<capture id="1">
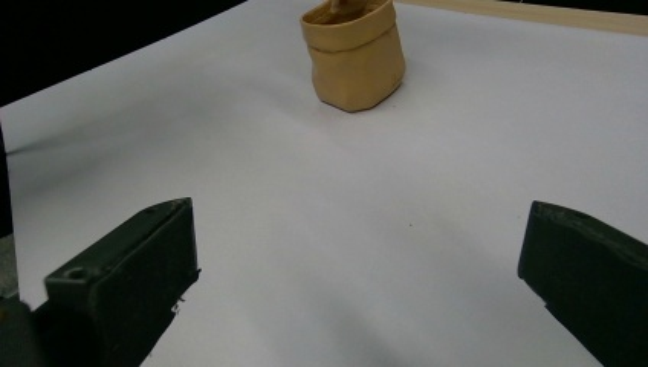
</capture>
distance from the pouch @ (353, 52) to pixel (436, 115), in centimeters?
8.3
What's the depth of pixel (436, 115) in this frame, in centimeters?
26.9
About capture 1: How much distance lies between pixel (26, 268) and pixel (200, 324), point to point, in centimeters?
15.9
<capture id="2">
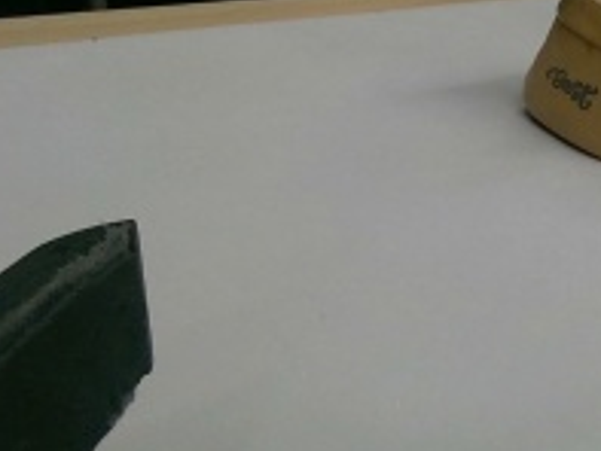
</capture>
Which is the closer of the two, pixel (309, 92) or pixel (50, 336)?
pixel (50, 336)
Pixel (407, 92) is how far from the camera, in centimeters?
38.0
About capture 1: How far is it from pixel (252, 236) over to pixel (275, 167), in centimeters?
6.5
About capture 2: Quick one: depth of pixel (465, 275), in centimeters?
25.3
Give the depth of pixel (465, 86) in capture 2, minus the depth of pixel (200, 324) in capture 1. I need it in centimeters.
21.1
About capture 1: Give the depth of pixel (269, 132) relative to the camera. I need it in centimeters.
29.8
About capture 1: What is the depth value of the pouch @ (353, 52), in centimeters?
25.3
